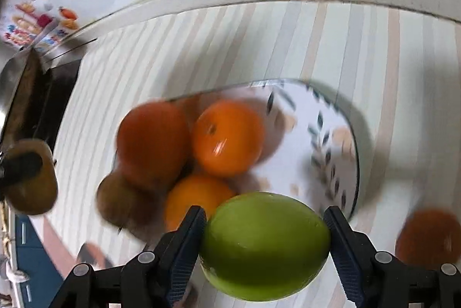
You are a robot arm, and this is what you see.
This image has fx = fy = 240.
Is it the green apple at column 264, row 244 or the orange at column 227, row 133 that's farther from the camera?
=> The orange is more distant.
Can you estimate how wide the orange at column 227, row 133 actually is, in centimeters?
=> I'd say 5.9 cm.
